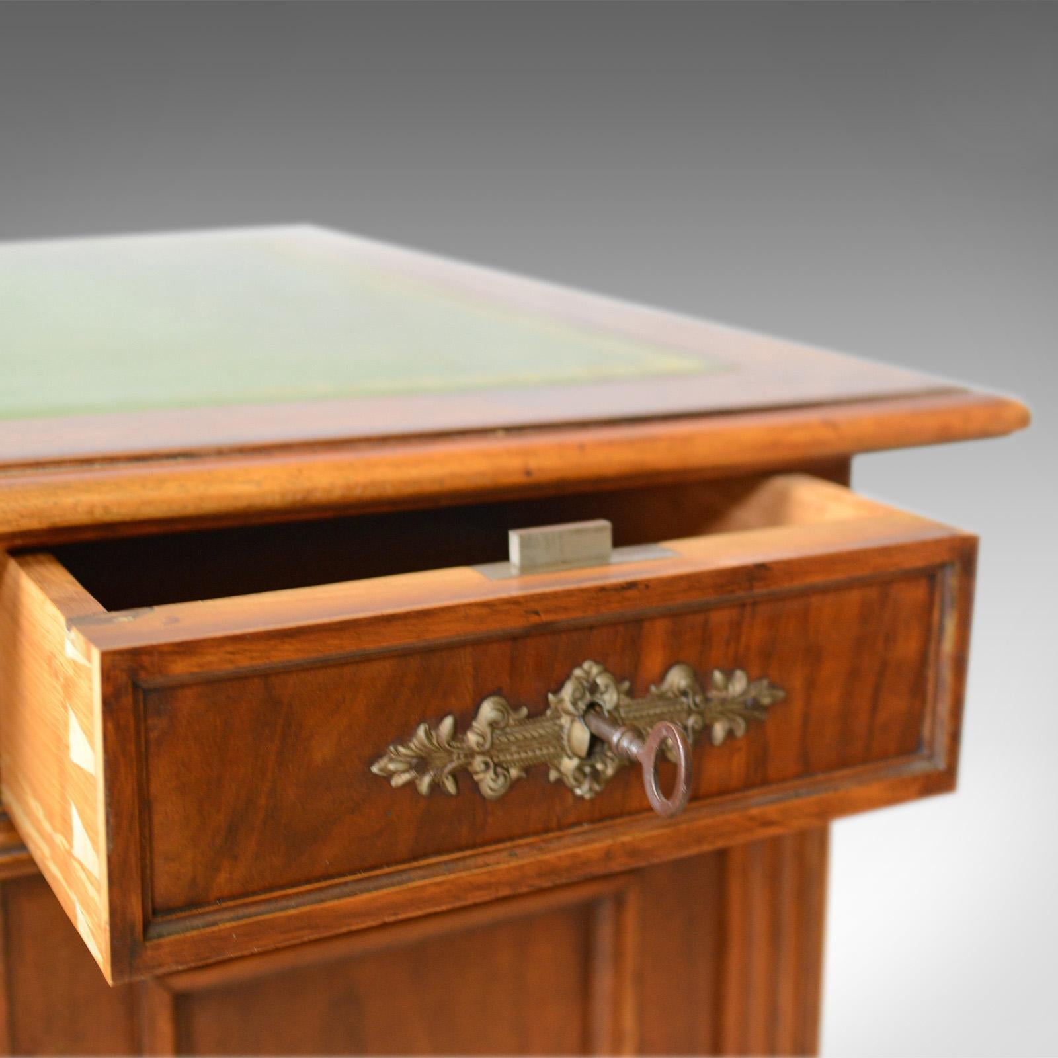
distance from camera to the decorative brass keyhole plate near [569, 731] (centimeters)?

about 75.8 cm

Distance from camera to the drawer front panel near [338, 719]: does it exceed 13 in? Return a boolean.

true

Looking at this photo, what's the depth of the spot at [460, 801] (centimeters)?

about 75.0 cm

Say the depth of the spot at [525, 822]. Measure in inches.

about 30.0 in

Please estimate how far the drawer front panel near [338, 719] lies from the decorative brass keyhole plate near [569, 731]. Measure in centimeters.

about 7.9 cm

